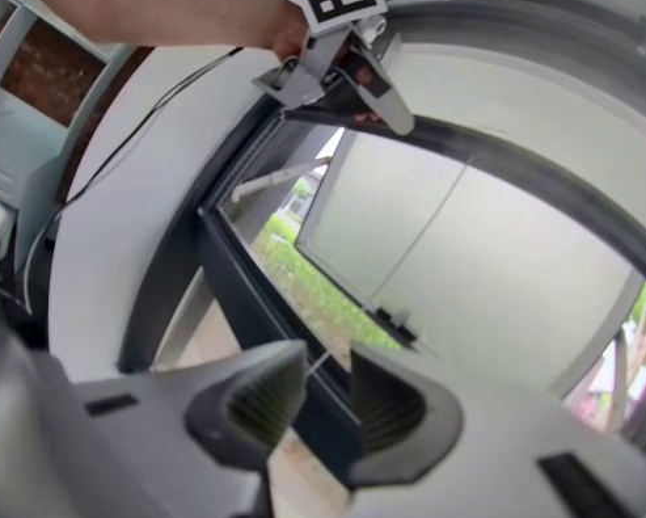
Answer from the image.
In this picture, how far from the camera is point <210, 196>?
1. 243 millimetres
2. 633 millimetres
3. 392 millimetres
3.

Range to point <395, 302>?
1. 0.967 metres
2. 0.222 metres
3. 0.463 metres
3.

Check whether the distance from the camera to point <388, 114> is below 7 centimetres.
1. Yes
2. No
2.

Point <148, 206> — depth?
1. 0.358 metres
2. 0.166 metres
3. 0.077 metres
1.

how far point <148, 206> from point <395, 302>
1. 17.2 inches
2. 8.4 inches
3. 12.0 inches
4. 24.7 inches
4.

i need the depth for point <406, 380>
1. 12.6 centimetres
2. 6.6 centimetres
2.

